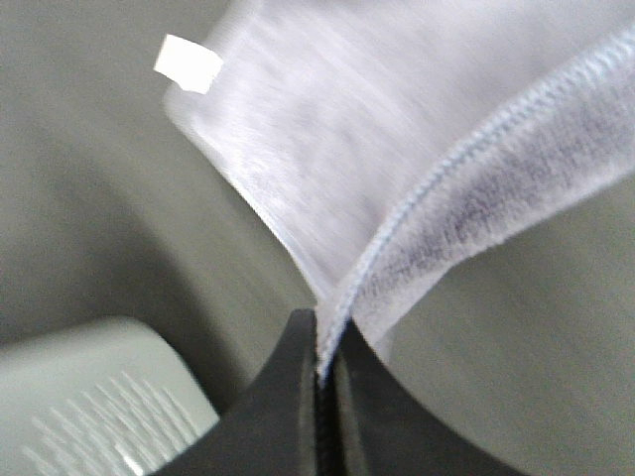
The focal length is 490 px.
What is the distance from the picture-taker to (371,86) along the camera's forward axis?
287 millimetres

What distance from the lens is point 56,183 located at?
36.3cm

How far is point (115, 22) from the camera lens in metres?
0.342

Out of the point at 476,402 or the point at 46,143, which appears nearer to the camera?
the point at 476,402

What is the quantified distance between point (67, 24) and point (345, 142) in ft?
0.730

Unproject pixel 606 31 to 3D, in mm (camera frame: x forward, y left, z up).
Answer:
(246, -145, 92)

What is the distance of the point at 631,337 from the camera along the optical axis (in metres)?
0.256

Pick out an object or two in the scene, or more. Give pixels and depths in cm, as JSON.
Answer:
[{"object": "white tag", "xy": [190, 61], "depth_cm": 32.2}]

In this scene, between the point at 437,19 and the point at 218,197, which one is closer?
the point at 437,19

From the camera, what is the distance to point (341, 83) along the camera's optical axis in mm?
292

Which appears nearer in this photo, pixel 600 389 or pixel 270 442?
pixel 270 442

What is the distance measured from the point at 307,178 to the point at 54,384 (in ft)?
0.575

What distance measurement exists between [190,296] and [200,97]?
13.3cm

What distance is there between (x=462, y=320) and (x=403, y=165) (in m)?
0.095

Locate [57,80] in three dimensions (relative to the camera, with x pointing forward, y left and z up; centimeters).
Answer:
(35.9, 18.8, 9.8)

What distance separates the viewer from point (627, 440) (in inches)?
10.28

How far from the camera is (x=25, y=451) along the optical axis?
0.219 metres

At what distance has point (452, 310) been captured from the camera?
282 millimetres
